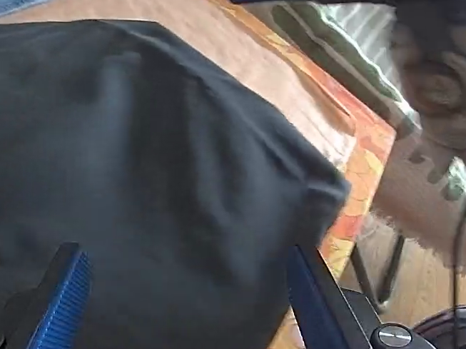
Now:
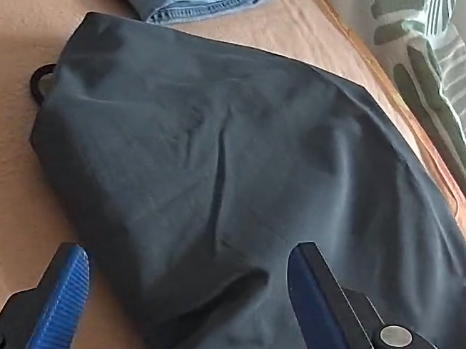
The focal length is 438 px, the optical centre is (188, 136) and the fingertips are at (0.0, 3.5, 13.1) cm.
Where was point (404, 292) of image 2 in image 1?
[203, 204]
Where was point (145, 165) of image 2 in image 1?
out of view
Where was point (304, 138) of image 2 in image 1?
[66, 79]
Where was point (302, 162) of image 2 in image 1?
[60, 99]
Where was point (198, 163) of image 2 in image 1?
out of view
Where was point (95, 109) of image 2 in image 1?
out of view
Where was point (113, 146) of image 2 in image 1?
out of view
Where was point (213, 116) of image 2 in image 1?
out of view
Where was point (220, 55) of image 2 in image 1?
[0, 35]
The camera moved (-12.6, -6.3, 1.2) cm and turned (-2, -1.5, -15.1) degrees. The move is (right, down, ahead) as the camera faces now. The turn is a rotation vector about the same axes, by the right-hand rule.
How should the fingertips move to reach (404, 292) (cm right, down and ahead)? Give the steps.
Same point in image 1: (203, 204)
Lens distortion: too large to triangulate
Depth ≈ 22.9 cm
Right of the camera ≈ 13.0 cm
Down from the camera ≈ 9.4 cm
From the fingertips = (right, down, depth) - fingertips = (13.0, 9.4, 22.9) - (0.0, 3.5, 13.1) = (13.0, 5.9, 9.8) cm
Between the fingers? no
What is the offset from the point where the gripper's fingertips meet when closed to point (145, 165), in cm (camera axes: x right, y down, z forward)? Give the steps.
Same point in image 1: out of view, so can't triangulate
Depth ≈ 18.8 cm
Right of the camera = (x - centre x) · depth / focal length = (145 - 188) · 18.8 / 438 = -1.8 cm
Down from the camera = (y - centre y) · depth / focal length = (165 - 136) · 18.8 / 438 = 1.2 cm
From the fingertips = (right, down, depth) - fingertips = (-1.8, 1.2, 18.8) - (0.0, 3.5, 13.1) = (-1.8, -2.3, 5.7) cm
Between the fingers? no
